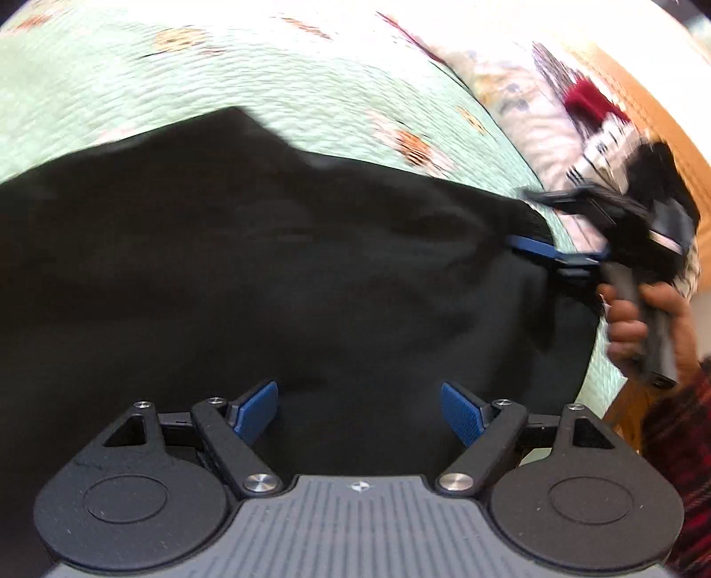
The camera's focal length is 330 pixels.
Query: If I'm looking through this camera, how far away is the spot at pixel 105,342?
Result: About 117mm
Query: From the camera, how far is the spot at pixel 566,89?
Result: About 548mm
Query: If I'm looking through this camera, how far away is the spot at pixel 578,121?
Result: About 521mm
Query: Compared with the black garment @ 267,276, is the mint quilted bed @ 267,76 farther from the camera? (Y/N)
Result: Y
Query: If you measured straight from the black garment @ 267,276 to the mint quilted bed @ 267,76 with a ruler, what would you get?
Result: About 272mm
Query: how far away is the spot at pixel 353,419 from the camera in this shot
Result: About 156mm
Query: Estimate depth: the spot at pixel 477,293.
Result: About 244mm
